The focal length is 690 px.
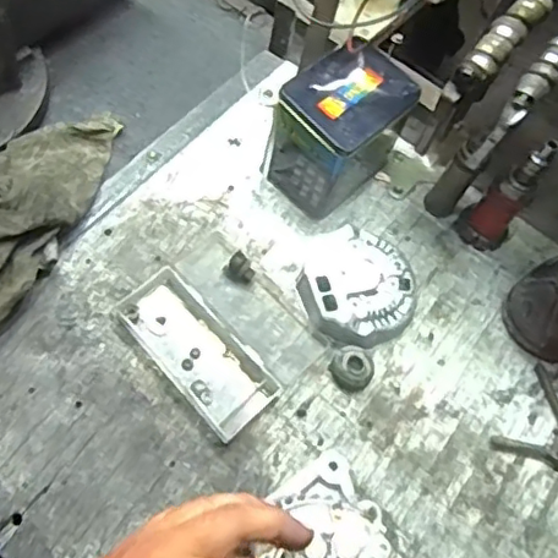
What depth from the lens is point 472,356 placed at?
0.714 metres

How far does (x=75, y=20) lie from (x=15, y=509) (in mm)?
590

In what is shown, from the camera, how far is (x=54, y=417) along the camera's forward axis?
620mm

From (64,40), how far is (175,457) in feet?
1.829

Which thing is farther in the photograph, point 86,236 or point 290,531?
point 86,236

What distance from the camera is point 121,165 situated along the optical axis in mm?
775

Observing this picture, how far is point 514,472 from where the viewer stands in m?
0.678

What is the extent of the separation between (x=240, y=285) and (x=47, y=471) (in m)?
0.247

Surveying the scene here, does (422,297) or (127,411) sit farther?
(422,297)

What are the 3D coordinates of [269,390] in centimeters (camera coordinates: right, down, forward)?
(-1.2, 9.8, 65.6)

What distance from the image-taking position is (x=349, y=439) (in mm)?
661

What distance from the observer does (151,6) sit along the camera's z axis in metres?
0.908

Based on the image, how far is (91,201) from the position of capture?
0.714 meters

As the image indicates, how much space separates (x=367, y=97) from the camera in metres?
0.660

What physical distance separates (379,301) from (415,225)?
0.416 ft

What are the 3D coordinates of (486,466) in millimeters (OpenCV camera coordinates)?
(179, 160, 674)

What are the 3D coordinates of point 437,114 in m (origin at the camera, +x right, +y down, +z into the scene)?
(0.126, -0.136, 0.561)

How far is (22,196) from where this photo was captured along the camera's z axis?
2.072 feet

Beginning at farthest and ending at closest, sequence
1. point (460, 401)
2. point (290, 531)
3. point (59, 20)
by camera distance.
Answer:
point (59, 20) > point (460, 401) > point (290, 531)

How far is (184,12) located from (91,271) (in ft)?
1.425

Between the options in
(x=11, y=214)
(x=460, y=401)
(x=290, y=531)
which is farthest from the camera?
(x=460, y=401)

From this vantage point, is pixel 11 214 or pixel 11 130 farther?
pixel 11 130

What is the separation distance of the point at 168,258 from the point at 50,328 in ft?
0.445
